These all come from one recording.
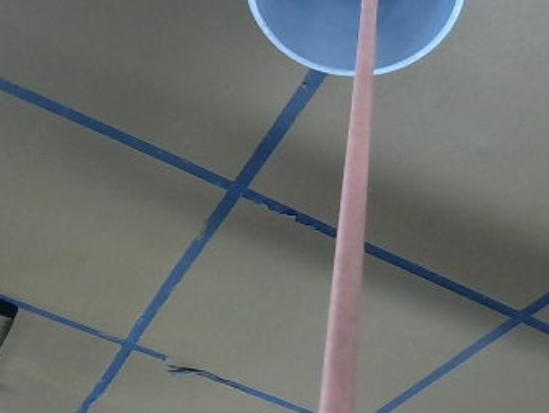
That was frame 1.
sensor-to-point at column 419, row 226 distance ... 51.5 centimetres
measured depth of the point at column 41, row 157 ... 51.4 centimetres
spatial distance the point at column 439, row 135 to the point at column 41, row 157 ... 26.3 centimetres
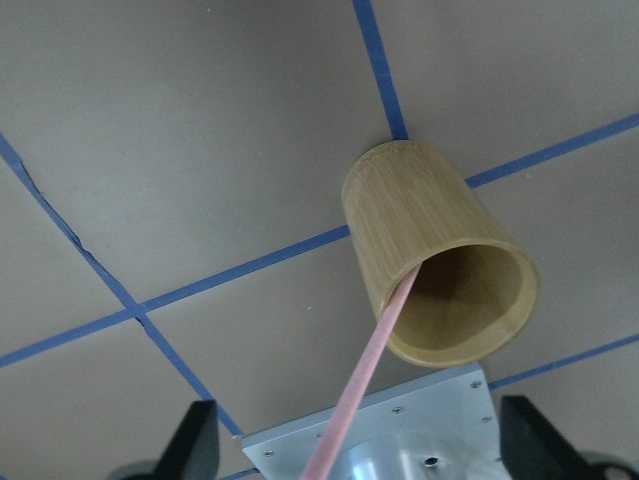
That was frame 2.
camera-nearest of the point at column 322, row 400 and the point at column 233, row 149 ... the point at column 233, row 149
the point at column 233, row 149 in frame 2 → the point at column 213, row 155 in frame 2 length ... 1.5 centimetres
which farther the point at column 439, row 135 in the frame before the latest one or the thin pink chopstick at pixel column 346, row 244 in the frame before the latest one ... the point at column 439, row 135 in the frame before the latest one
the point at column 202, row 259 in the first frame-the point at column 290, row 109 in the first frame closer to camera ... the point at column 290, row 109 in the first frame
